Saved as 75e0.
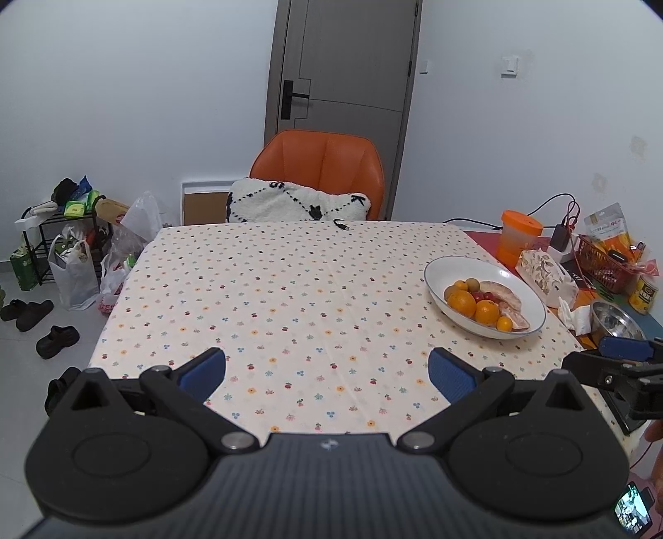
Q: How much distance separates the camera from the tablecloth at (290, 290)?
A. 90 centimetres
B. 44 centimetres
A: B
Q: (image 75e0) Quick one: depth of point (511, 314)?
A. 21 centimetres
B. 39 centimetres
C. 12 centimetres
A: B
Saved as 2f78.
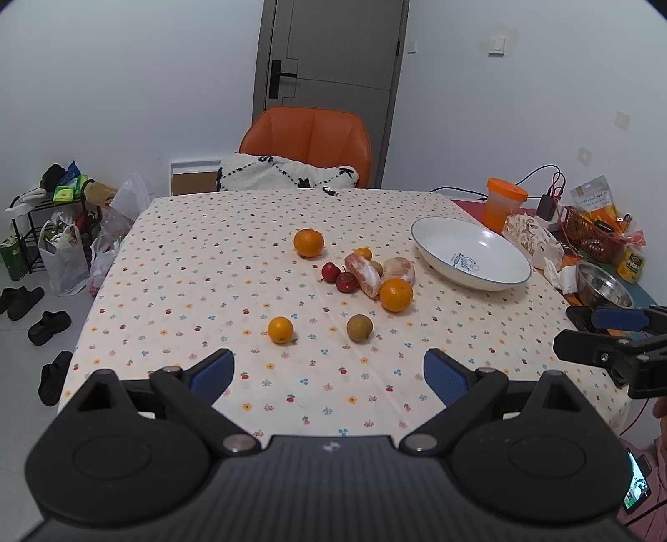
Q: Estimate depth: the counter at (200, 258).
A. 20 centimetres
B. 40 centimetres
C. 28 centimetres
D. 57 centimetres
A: B
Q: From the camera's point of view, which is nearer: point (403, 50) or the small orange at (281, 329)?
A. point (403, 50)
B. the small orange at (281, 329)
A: B
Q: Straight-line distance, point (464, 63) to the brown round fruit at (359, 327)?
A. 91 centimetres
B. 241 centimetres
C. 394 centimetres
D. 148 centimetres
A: D
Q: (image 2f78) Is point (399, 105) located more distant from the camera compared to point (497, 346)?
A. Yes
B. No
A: A
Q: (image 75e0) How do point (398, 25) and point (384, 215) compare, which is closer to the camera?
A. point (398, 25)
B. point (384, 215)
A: A
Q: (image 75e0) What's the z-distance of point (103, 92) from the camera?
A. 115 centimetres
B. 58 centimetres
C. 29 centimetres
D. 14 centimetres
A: A
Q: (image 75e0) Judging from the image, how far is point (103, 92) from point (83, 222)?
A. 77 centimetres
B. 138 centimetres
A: A
